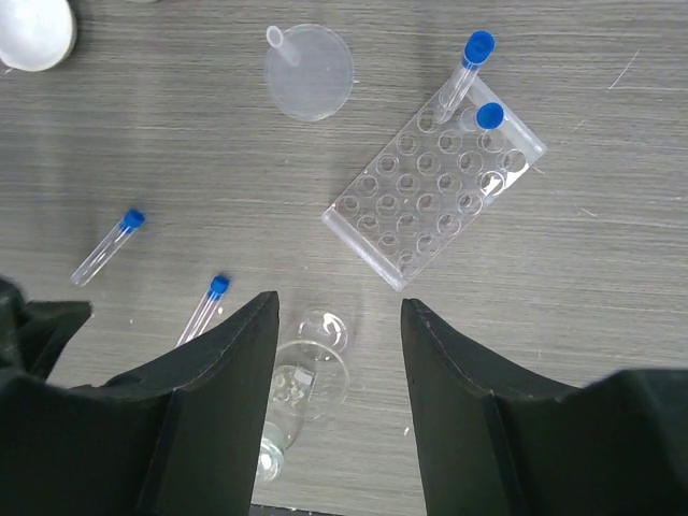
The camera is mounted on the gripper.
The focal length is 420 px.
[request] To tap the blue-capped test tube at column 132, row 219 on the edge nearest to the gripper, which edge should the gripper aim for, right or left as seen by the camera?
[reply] right
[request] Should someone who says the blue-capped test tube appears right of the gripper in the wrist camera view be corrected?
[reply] yes
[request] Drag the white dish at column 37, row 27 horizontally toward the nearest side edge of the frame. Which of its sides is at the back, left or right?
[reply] right
